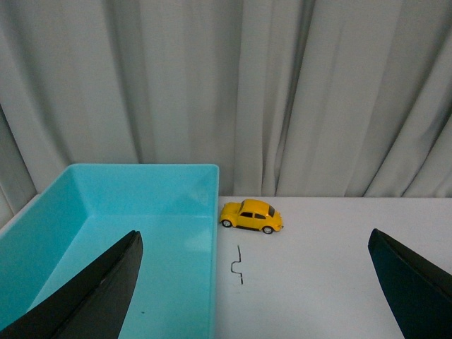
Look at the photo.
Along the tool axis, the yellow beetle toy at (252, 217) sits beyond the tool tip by 28 cm.
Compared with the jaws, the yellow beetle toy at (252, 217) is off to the right.
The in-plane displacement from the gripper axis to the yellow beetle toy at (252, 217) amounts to 3 cm right and 22 cm down.
